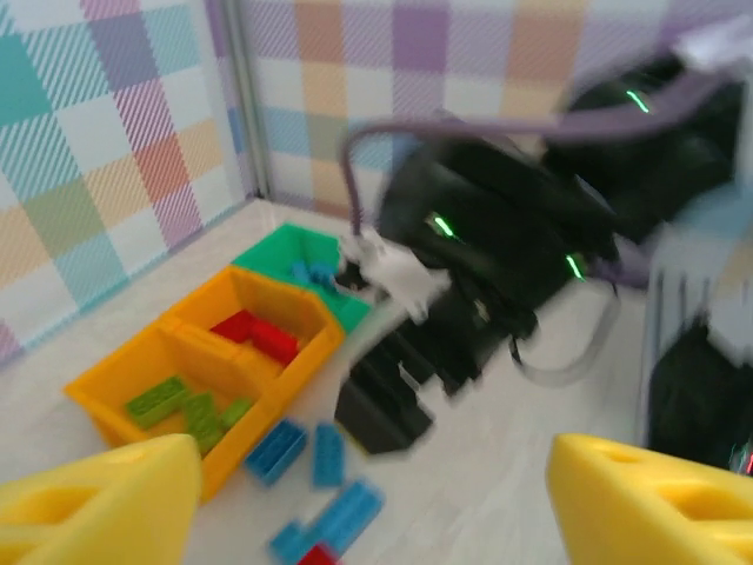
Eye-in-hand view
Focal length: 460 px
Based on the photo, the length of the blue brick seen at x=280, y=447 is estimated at 6 centimetres.
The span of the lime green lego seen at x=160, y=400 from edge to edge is 3 centimetres.
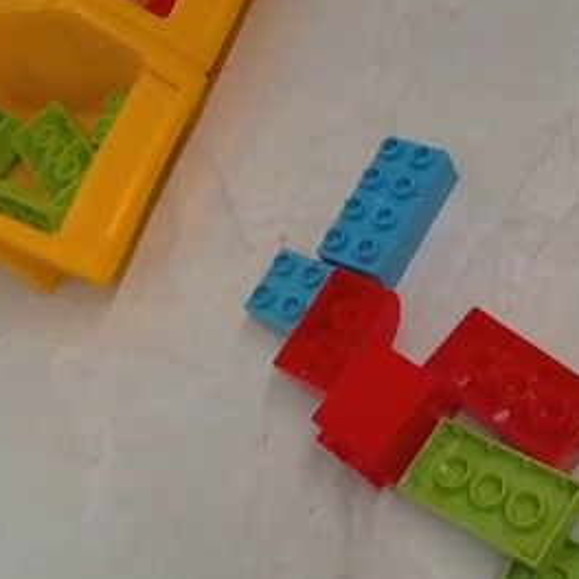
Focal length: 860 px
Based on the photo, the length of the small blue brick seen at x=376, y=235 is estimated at 6 centimetres.
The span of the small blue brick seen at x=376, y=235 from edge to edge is 3 centimetres.
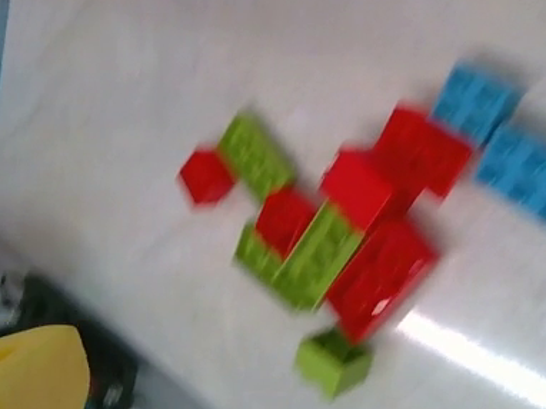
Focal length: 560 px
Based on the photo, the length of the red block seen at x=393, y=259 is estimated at 7 centimetres.
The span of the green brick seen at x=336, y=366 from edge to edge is 4 centimetres.
